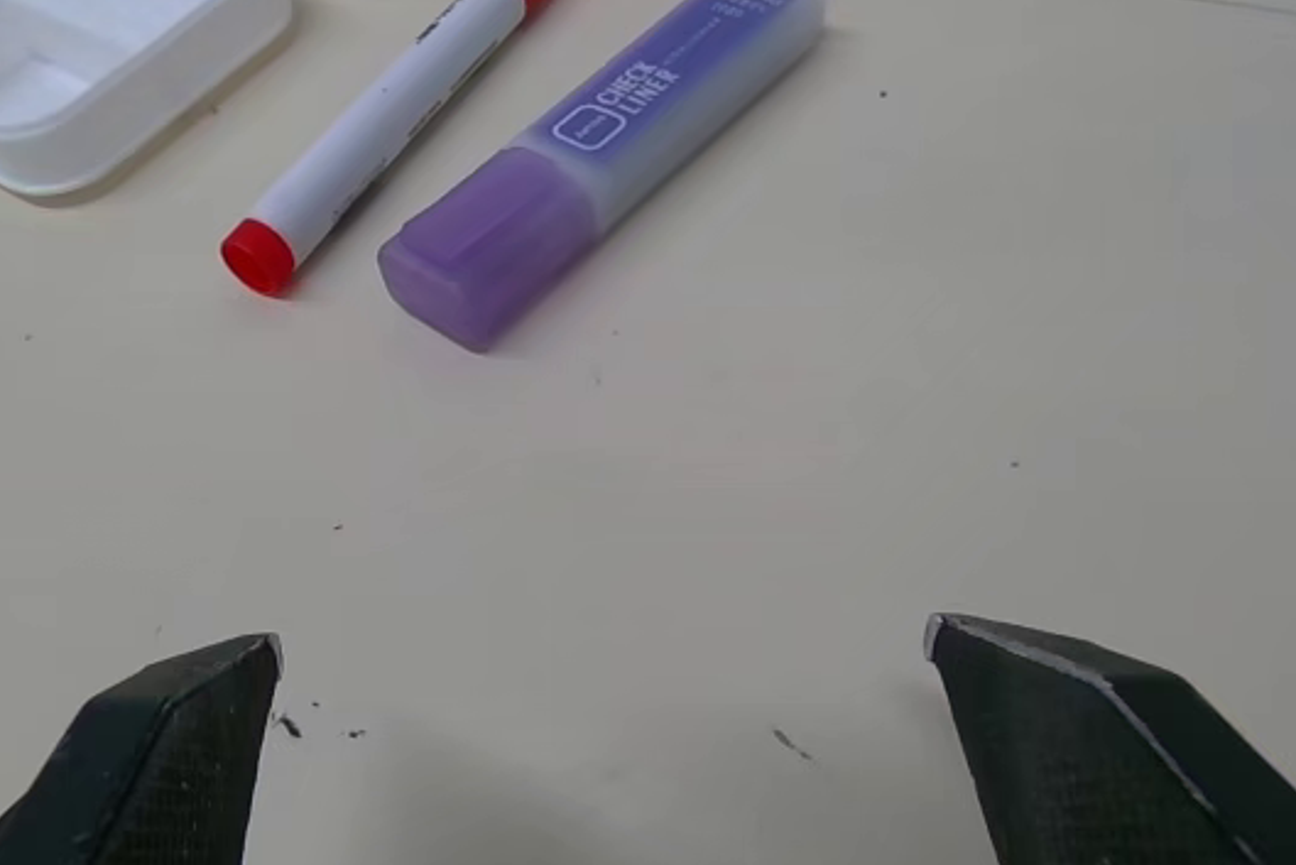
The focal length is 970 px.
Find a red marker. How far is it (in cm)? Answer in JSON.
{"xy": [376, 148], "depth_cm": 19.9}
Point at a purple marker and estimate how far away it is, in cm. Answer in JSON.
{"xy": [599, 148], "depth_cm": 18.2}
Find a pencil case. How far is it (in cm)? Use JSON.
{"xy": [11, 55], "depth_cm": 23.6}
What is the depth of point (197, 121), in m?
0.222
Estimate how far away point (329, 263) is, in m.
0.193
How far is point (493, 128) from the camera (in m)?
0.206
